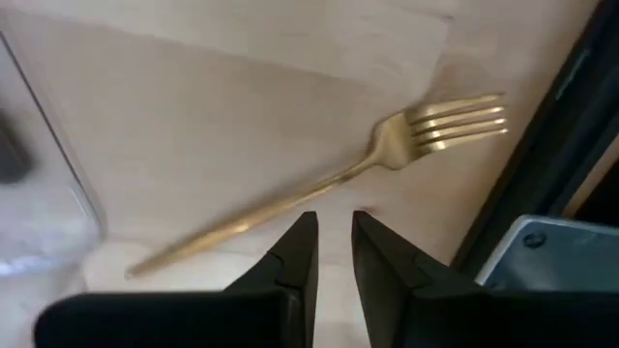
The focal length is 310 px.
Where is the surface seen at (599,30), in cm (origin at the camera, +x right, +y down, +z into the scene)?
(10.6, -5.3, 11.3)

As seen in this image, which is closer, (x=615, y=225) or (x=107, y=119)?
(x=107, y=119)

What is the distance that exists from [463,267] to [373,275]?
4.25 inches

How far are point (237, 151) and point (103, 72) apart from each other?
2.23 inches

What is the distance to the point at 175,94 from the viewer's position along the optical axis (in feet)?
0.40

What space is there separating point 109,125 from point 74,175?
0.099 feet

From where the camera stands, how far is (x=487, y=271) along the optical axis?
0.15m

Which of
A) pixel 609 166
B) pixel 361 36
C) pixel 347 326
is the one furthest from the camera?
pixel 347 326

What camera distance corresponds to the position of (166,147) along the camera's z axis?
130 millimetres

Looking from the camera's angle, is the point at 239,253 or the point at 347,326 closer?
the point at 239,253

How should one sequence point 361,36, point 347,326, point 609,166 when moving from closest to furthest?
point 361,36
point 609,166
point 347,326

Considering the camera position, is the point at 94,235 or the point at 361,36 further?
the point at 94,235

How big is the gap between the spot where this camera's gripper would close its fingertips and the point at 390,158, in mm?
46

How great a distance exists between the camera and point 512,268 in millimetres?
146

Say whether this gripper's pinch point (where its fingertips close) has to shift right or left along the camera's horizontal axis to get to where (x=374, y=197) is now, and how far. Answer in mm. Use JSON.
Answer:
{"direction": "right", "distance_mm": 21}

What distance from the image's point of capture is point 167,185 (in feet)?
0.45

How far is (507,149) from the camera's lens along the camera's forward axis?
0.461ft

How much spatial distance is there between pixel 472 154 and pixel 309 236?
3.86 inches

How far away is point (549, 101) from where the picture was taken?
12.7cm

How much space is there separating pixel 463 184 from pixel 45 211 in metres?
0.19

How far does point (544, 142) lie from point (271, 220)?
4.94 inches

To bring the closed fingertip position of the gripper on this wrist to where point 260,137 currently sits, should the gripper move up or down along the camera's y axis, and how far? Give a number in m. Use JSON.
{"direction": "up", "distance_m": 0.034}

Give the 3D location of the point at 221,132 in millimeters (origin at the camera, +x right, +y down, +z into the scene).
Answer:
(-36, -18, 129)

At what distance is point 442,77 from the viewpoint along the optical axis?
124 millimetres

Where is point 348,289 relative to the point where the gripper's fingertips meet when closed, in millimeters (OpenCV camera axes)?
(12, 46, 68)

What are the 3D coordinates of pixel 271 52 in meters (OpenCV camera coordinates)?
(-0.014, -0.046, 0.116)

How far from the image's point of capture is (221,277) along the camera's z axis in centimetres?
16.6
